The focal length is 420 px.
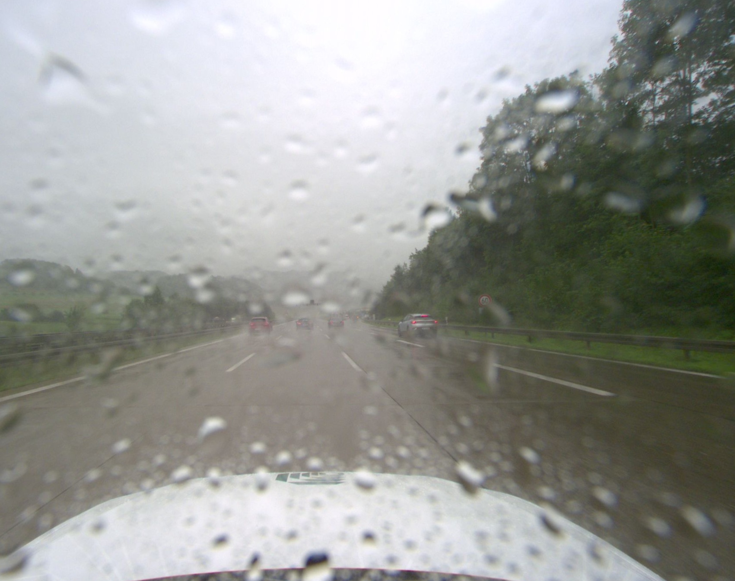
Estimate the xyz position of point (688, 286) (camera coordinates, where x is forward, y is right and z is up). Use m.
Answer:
(18.77, 12.38, 0.06)

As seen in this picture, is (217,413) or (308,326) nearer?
(217,413)

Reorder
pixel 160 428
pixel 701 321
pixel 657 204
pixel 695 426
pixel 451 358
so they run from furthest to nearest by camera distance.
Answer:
pixel 657 204, pixel 451 358, pixel 701 321, pixel 695 426, pixel 160 428

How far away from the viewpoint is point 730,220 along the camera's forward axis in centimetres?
1501

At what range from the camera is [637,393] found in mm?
8676

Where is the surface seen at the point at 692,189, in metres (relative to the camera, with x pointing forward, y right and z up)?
(28.62, 18.87, 5.77)

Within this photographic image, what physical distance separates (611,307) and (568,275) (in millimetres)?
7233

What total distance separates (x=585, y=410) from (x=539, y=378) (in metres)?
3.61

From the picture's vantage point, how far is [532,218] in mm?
39887

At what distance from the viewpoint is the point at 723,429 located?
5967 mm

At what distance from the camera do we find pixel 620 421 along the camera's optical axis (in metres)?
6.29

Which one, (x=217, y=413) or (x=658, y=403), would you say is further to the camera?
(x=658, y=403)

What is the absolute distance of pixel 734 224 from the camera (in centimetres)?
1513

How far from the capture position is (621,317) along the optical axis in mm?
21404

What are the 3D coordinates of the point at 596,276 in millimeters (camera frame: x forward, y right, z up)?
(23874, 11531, 636)

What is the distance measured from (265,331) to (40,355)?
78.9 feet

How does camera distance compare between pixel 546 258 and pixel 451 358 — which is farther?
pixel 546 258

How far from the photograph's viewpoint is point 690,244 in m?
16.2

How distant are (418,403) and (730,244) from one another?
11.9 metres

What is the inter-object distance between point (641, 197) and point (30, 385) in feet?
111

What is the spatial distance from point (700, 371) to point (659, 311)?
8.71m

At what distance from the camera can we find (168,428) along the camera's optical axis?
215 inches

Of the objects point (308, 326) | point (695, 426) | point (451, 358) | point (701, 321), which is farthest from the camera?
point (308, 326)
